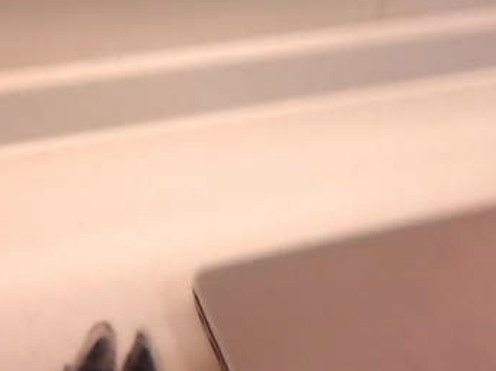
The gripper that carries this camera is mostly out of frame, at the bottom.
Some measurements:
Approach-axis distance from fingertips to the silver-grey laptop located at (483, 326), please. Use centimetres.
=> Estimated 15.6 centimetres.
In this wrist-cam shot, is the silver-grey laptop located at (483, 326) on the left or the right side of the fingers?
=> Right!
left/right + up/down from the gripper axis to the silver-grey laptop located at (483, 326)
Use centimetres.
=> You'd move 14.8 centimetres to the right and 16.5 centimetres down.
